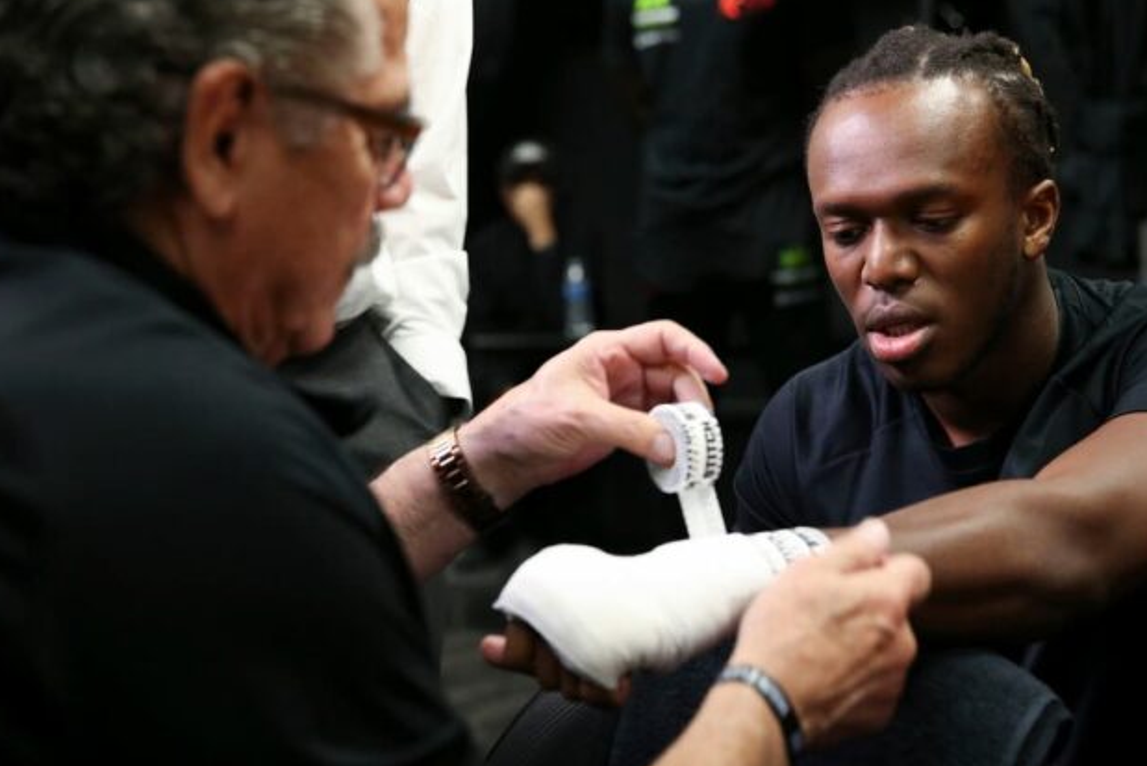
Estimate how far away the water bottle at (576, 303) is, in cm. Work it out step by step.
Endpoints: (575, 257), (579, 338)
Physical size ≈ 24.1 cm
Apparent size = √((579 − 575)² + (338 − 257)²) = 81 px
Focal length ≈ 1680 px
Depth = focal length × physical size / apparent size = 1680 × 24.1 / 81 = 499.9 cm
